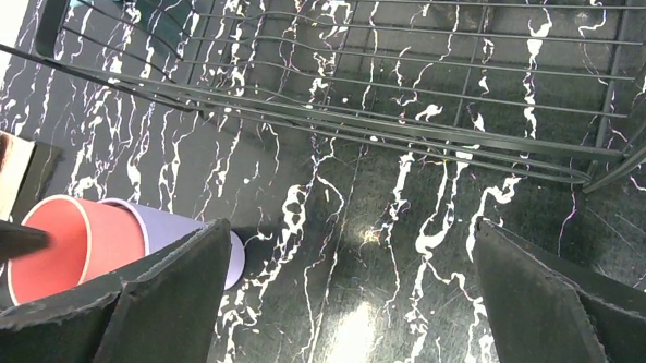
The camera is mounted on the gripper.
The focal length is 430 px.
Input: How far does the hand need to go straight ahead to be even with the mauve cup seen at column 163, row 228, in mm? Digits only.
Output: 91
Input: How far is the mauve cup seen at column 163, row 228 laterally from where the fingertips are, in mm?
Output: left: 136
